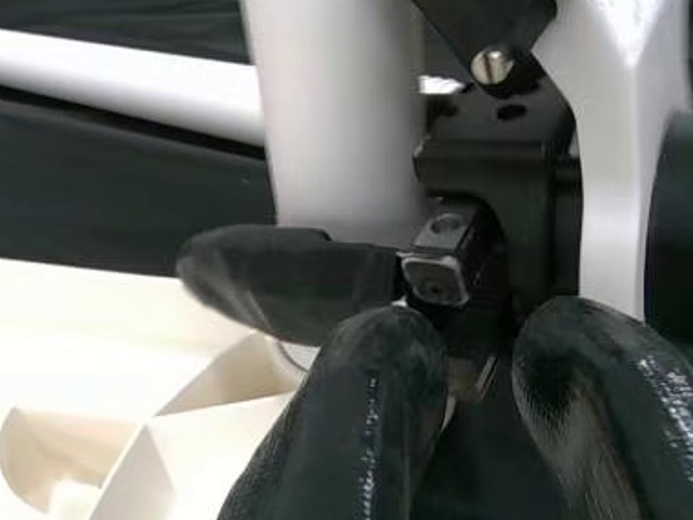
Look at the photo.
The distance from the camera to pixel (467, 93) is 0.141 metres.
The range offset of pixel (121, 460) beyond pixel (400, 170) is 0.037 metres.
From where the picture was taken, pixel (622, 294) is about 0.112 metres away.
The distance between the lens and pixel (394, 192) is 0.144 metres.
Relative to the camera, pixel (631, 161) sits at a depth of 0.107 metres.
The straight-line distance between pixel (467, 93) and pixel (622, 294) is 0.052 metres.
